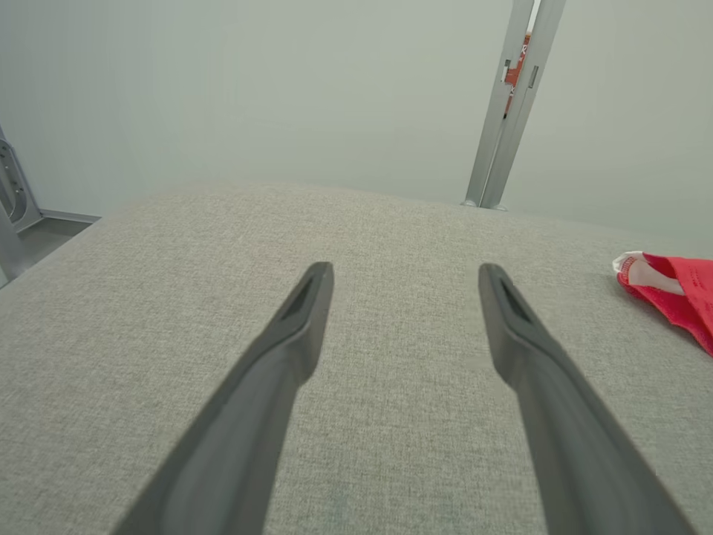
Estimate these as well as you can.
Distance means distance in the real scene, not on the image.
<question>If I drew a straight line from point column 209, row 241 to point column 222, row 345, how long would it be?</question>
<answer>123 mm</answer>
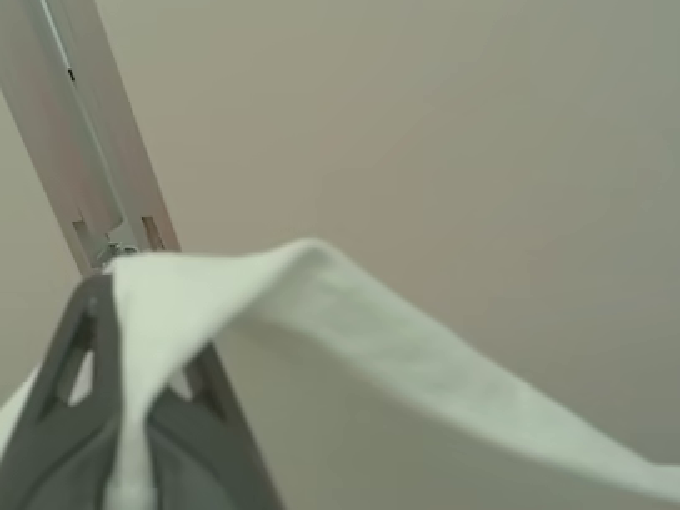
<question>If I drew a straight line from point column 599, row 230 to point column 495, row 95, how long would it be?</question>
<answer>80 mm</answer>
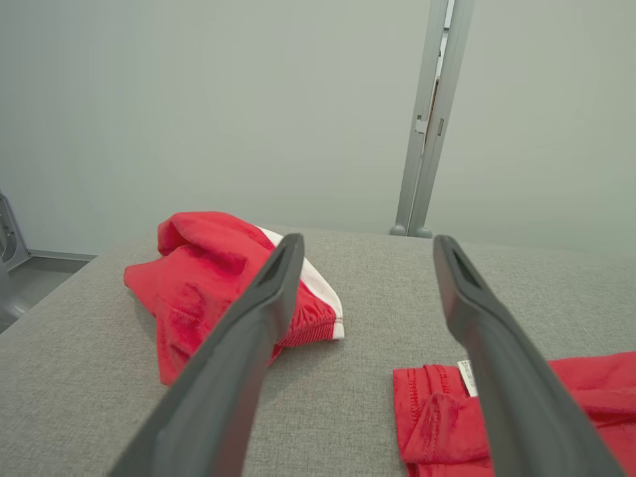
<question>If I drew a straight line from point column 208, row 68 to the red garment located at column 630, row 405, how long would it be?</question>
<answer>794 mm</answer>
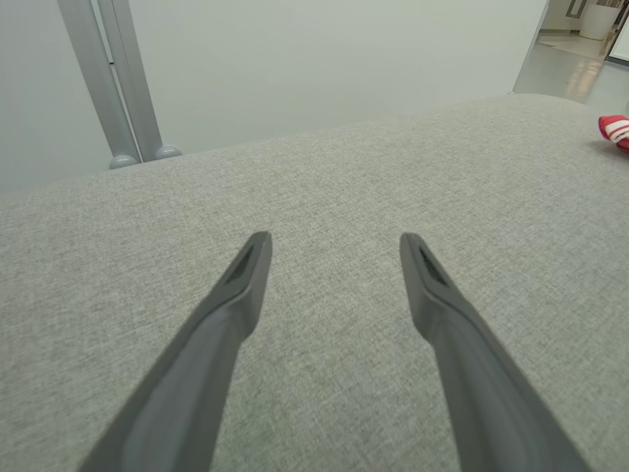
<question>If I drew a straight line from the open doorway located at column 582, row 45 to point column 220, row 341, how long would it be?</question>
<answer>4815 mm</answer>
